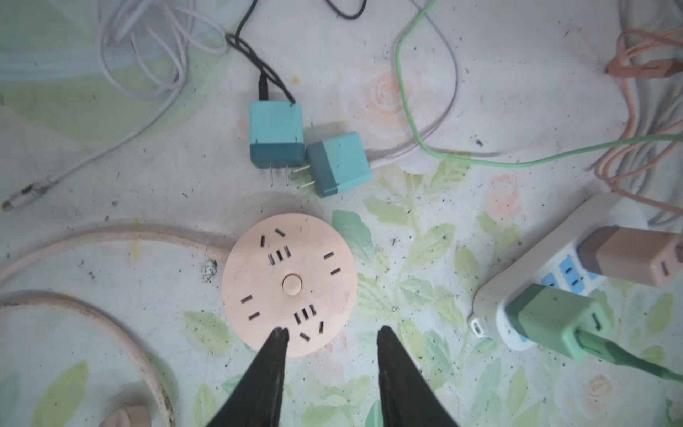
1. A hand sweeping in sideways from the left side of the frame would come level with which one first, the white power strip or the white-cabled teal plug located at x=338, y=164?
the white-cabled teal plug
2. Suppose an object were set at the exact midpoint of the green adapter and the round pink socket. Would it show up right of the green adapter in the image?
no
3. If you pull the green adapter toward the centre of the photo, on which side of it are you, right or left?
left
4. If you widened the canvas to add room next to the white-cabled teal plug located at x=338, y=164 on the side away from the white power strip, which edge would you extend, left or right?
left
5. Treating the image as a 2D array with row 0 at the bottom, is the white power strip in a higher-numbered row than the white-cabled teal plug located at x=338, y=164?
no
